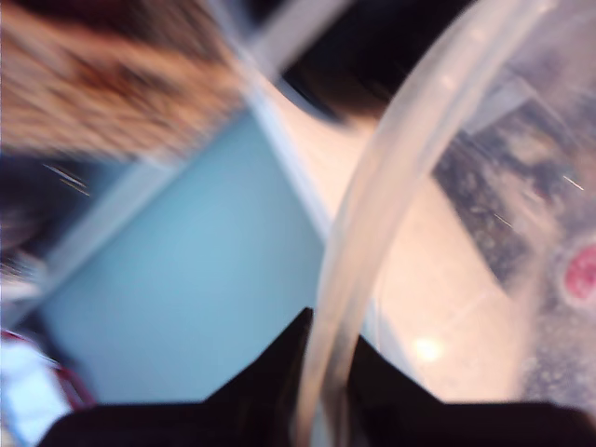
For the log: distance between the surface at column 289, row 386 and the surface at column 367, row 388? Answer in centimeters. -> Around 1.6 cm, point to point.
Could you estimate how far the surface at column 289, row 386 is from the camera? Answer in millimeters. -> The camera is 88 mm from the surface at column 289, row 386.
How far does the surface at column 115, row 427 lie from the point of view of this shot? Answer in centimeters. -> It's roughly 5.5 cm from the lens.
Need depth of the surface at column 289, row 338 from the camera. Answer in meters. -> Maybe 0.108 m.
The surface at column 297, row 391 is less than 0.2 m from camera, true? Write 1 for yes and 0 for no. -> 1
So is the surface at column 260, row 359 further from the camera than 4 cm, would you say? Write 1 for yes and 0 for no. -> 1
